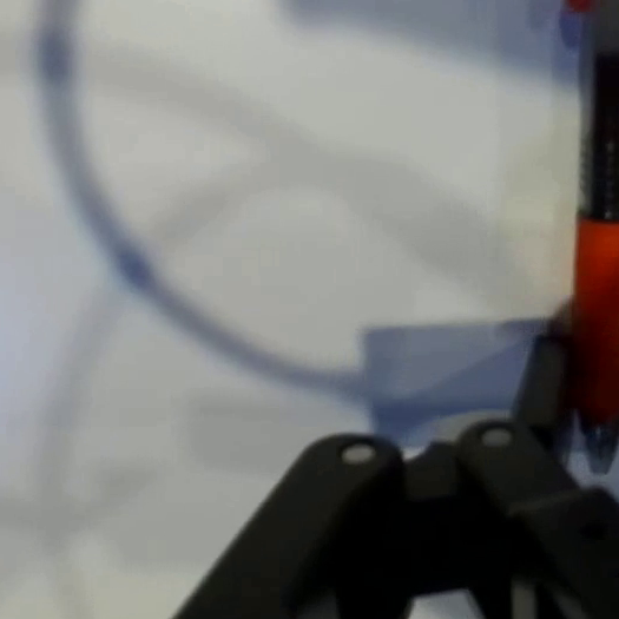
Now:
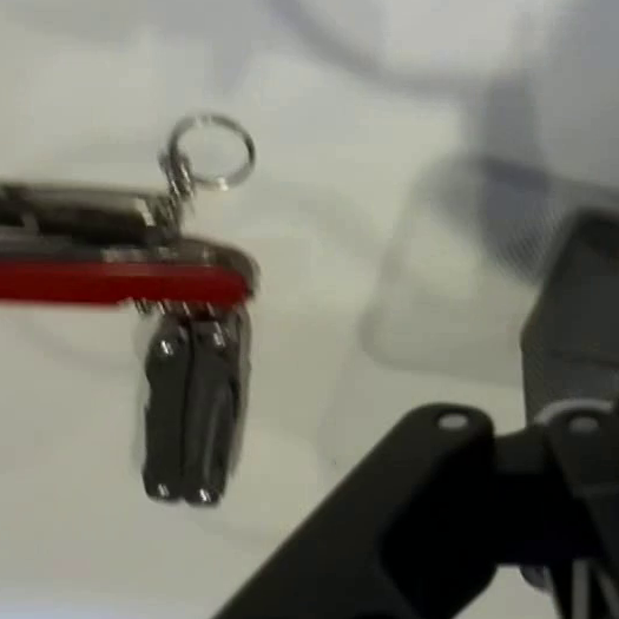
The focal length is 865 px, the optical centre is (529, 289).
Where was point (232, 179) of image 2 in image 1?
out of view
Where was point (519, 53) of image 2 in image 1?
out of view
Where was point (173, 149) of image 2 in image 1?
out of view
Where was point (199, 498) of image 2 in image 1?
out of view
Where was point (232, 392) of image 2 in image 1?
out of view
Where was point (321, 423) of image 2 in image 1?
out of view
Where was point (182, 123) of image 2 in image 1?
out of view
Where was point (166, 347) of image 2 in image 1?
out of view
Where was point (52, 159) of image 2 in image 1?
out of view
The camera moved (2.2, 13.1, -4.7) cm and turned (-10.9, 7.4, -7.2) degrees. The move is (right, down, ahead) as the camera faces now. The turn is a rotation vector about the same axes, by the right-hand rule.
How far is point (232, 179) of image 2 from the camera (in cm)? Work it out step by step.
Match in image 1: out of view, so can't triangulate
Depth by eye ≈ 28.8 cm
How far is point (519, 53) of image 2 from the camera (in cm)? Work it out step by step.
Match in image 1: out of view, so can't triangulate
Depth by eye ≈ 27.5 cm
